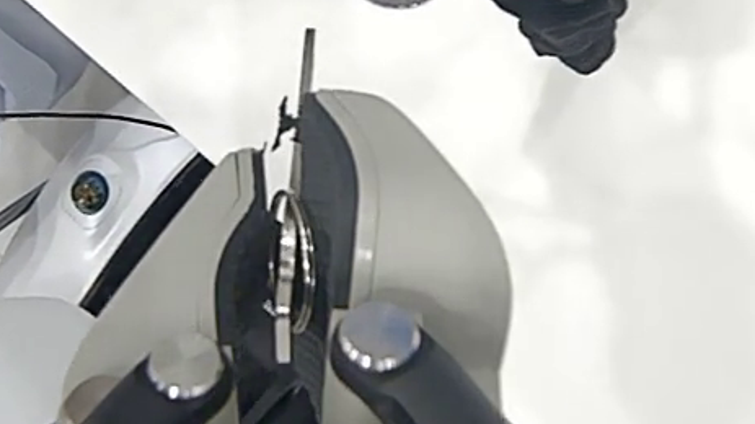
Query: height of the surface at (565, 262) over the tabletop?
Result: roughly 0.0 cm
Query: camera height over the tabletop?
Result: roughly 43.6 cm
